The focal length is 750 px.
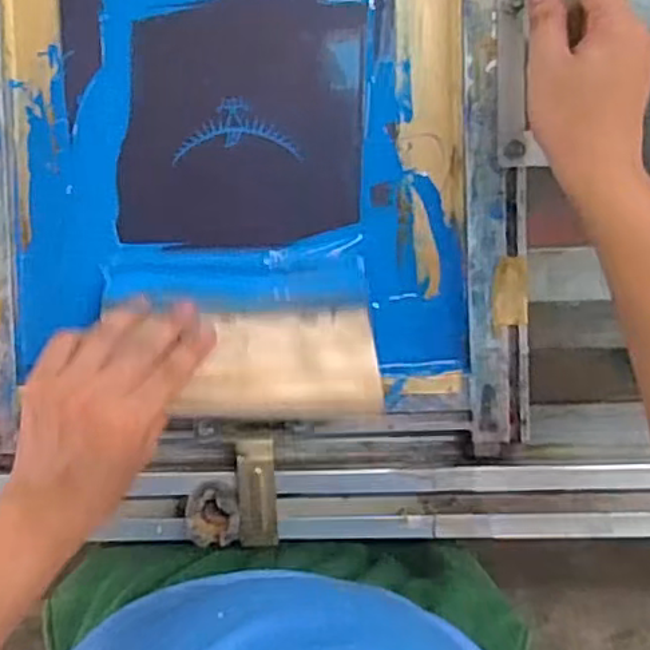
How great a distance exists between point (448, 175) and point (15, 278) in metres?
0.318

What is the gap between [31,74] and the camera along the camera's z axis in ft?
1.624

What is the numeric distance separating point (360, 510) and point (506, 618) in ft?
0.381

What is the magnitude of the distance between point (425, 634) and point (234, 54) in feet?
1.227

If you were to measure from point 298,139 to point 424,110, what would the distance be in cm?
9.0

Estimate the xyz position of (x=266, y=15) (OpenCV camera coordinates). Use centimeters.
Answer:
(-4.0, -21.9, 50.5)

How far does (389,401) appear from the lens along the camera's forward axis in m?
0.545

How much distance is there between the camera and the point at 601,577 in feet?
4.838

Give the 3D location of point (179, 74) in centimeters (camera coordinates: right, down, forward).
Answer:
(-10.3, -17.9, 50.6)

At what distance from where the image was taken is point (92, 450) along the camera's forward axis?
1.342 feet

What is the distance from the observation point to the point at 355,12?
19.97 inches

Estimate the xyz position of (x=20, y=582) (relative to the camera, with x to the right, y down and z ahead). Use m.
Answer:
(-0.170, 0.141, 0.419)

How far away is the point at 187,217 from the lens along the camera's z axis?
533 mm

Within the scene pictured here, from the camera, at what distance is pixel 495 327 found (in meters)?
0.542

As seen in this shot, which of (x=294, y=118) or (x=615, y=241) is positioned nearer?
(x=615, y=241)

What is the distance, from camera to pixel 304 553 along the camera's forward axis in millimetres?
587

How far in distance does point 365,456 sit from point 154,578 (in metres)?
0.171

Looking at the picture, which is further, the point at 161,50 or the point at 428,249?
the point at 428,249

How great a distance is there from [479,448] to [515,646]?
124 millimetres

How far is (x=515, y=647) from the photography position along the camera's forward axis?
549mm

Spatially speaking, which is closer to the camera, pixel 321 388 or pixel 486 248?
pixel 321 388
